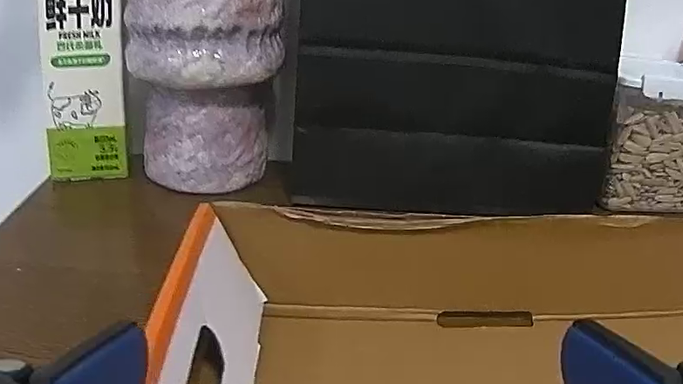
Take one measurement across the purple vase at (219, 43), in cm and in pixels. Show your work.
Physical size ~ 12.9 cm
Edges: (126, 44), (284, 43)
Apparent size = sqrt((284 - 126)**2 + (44 - 43)**2) = 158 px
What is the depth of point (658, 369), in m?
0.10
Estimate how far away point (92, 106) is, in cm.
52.9
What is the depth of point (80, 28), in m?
0.50
